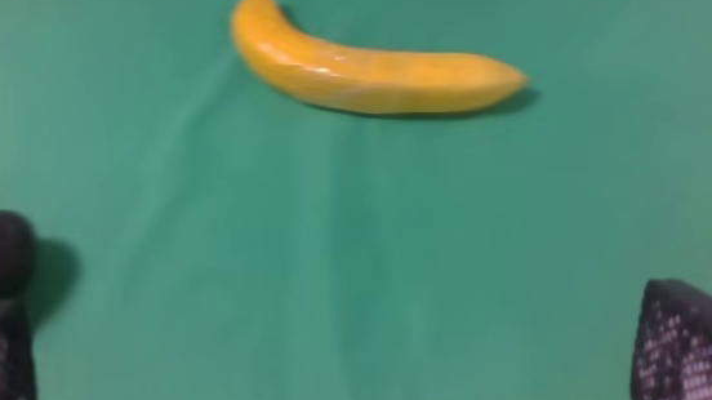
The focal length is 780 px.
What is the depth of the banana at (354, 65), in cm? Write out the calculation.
Physical size ≈ 15.6 cm
Opposite edges: (232, 25), (482, 108)
Apparent size = sqrt((482 - 232)^2 + (108 - 25)^2) = 263 px
Depth = focal length * physical size / apparent size = 780 * 15.6 / 263 = 46.3 cm
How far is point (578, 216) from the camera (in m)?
0.410
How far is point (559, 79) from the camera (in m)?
0.472
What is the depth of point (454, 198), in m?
0.421
